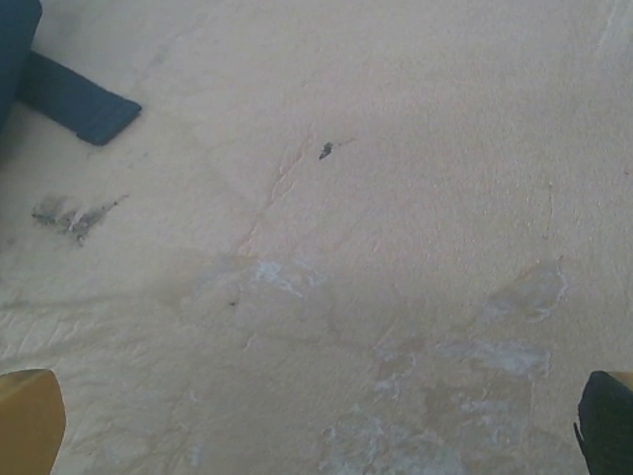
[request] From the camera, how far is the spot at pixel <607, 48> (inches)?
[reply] 8.5 in
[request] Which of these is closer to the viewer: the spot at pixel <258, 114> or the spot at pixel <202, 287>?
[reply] The spot at pixel <202, 287>
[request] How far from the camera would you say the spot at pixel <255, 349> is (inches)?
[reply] 6.3 in
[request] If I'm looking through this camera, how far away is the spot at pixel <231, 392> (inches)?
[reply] 6.0 in
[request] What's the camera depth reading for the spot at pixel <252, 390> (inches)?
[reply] 6.0 in
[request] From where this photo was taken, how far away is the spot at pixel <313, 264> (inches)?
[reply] 6.8 in
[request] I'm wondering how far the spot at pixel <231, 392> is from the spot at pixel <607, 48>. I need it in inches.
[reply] 8.1 in
